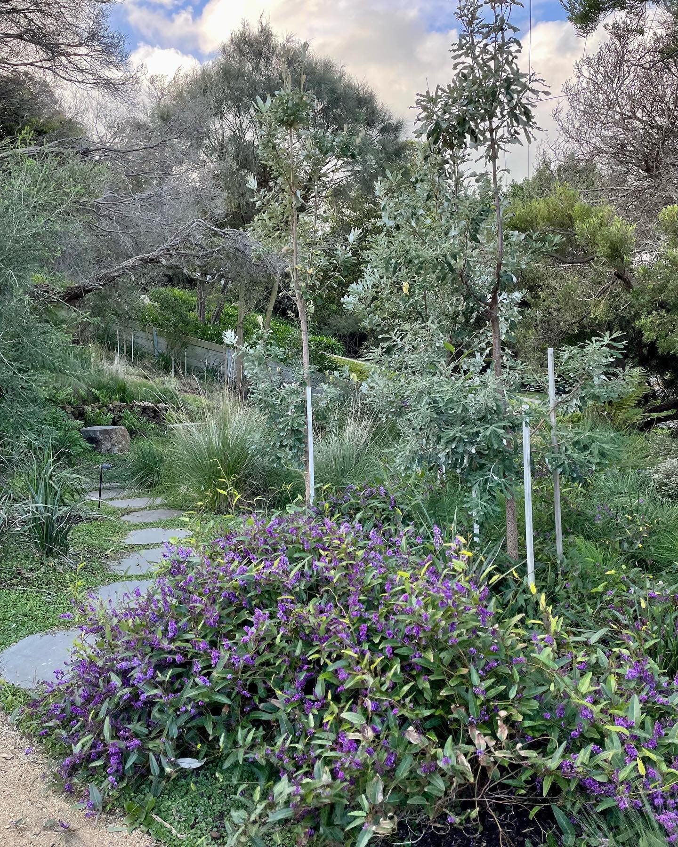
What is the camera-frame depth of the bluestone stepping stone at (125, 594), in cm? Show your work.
Opposite edges: (93, 598), (153, 580)
True size across the line of sight ~ 32.3 cm
Size in the image = sqrt((153 - 93)**2 + (598 - 580)**2) = 63 px
Focal length ~ 610 px
Depth = focal length * true size / size in the image = 610 * 32.3 / 63 = 312.7 cm
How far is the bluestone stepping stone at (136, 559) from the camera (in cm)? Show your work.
Opposite edges: (110, 567), (161, 559)
True size across the line of sight ~ 30.7 cm
Size in the image = sqrt((161 - 110)**2 + (567 - 559)**2) = 52 px
Depth = focal length * true size / size in the image = 610 * 30.7 / 52 = 360.1 cm
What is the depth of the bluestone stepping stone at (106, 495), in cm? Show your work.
Opposite edges: (86, 497), (125, 491)
True size across the line of sight ~ 37.0 cm
Size in the image = sqrt((125 - 86)**2 + (497 - 491)**2) = 39 px
Depth = focal length * true size / size in the image = 610 * 37.0 / 39 = 578.7 cm
